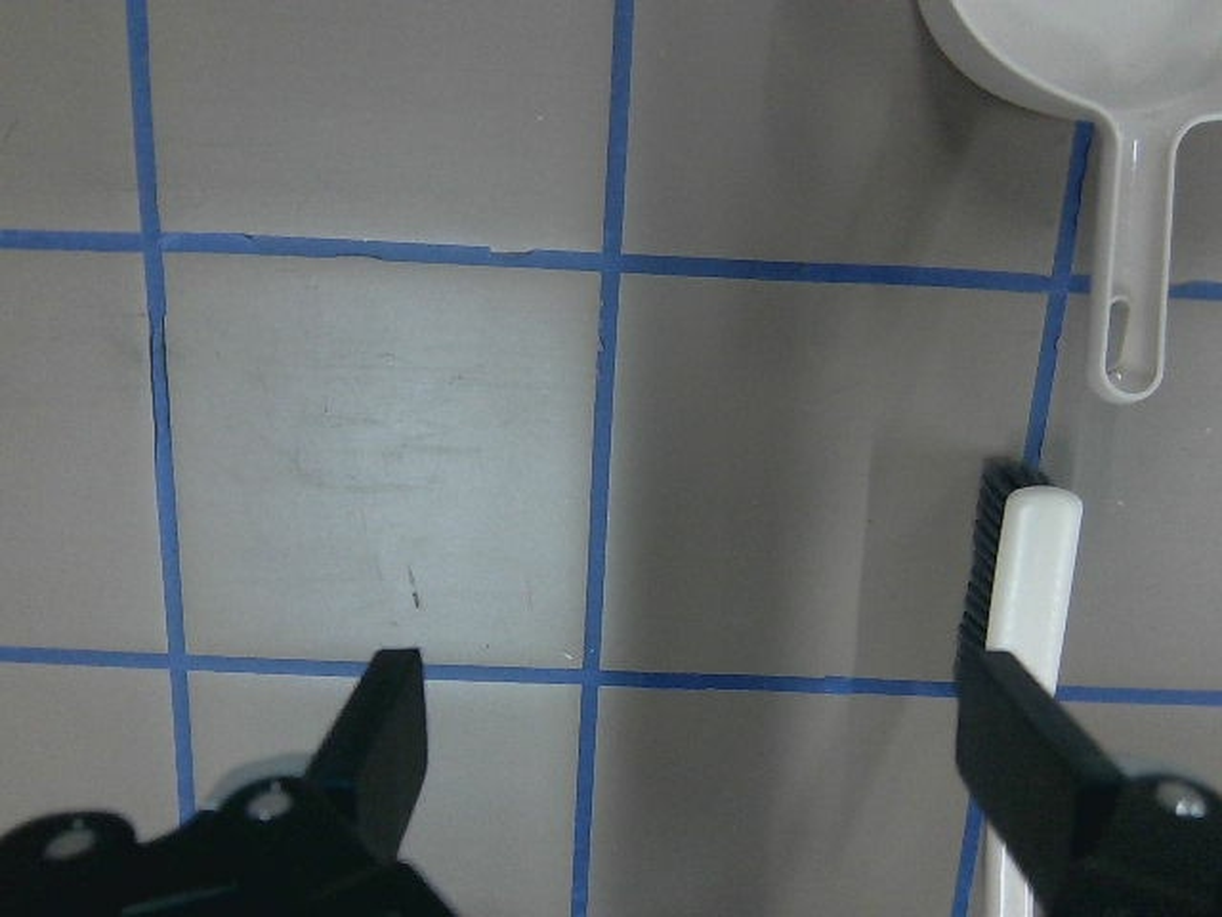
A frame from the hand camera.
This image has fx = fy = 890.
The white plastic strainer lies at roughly 451 millimetres from the camera.
